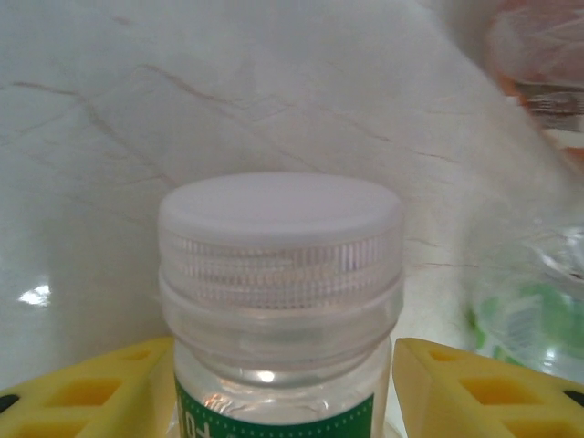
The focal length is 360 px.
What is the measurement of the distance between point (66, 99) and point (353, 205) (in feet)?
0.203

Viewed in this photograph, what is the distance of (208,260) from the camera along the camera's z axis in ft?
0.212

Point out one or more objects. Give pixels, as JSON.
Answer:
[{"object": "clear white-capped green-labelled plastic bottle", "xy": [282, 275]}]

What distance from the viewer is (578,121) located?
7.1 centimetres

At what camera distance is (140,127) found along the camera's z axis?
0.251ft

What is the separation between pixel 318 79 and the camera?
8.6 cm

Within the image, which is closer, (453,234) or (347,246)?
(347,246)

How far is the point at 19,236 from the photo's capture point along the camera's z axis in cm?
7.5

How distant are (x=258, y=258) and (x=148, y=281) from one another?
0.038 metres

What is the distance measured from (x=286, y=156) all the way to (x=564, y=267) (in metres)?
0.122

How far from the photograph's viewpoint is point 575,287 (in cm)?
14.3

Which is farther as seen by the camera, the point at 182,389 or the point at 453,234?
the point at 453,234

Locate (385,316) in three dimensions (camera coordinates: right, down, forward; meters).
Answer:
(0.021, 0.020, 0.075)

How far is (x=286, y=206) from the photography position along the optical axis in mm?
72

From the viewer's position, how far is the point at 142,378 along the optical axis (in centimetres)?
6.8

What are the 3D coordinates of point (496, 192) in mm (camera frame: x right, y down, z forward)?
(68, -9, 115)

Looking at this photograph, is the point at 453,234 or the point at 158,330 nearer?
the point at 158,330
